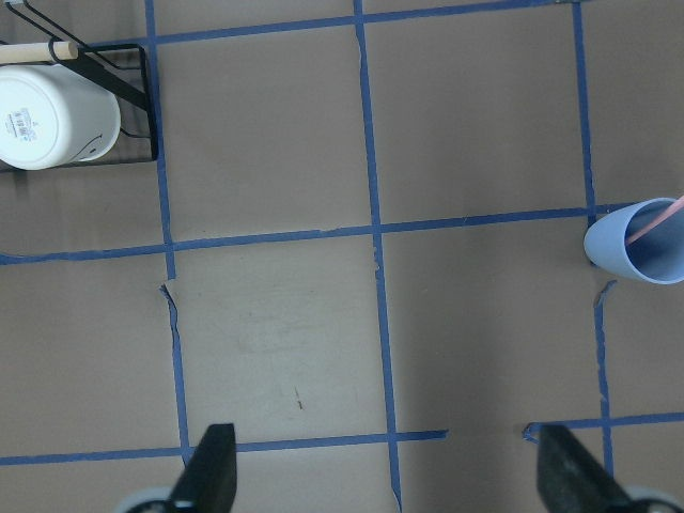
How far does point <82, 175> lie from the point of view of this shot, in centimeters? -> The distance from the camera to point <82, 175> is 57.5 centimeters.
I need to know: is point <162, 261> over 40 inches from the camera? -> no
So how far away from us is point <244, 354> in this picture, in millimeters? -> Seen from the camera, point <244, 354> lies at a depth of 570 millimeters.
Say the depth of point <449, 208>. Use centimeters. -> Relative to the camera, point <449, 208> sits at a depth of 55.9 centimeters.
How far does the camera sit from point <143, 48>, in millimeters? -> The estimated depth of point <143, 48> from the camera is 567 millimeters.
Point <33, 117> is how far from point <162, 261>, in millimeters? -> The estimated distance from point <33, 117> to point <162, 261> is 206 millimeters.
